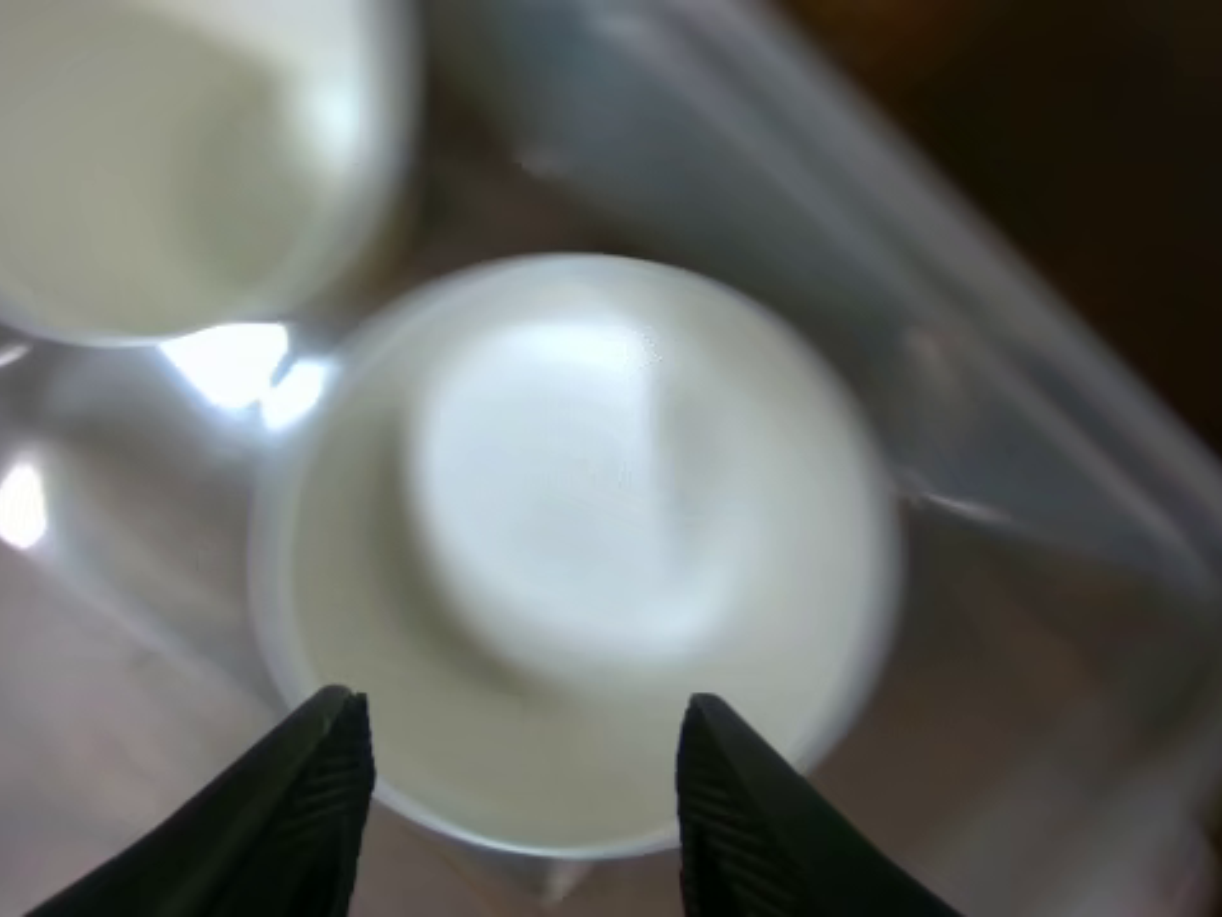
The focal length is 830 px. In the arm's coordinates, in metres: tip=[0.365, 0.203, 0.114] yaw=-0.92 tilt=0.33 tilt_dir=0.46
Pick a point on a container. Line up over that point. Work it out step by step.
Container: pixel (1057, 434)
Spot straight below the gripper: (488, 559)
Gap right in the picture: about 0.153 m
Gap up in the picture: about 0.028 m
Picture right, in the arm's axes = (cos(yaw), sin(yaw)) = (cos(-0.92), sin(-0.92)) = (0.606, -0.796)
Picture up, in the arm's axes = (-sin(yaw), cos(yaw)) = (0.796, 0.606)
Move = gap right * picture right + gap up * picture up = 0.153 * (0.606, -0.796) + 0.028 * (0.796, 0.606) = (0.115, -0.105) m
Target = tip + move = (0.365, 0.203) + (0.115, -0.105) = (0.480, 0.098) m
Length of the move = sqrt(0.115^2 + (-0.105)^2) = 0.156 m
Already lined up (within 0.02 m)? 0.156 >= 0.02, so no
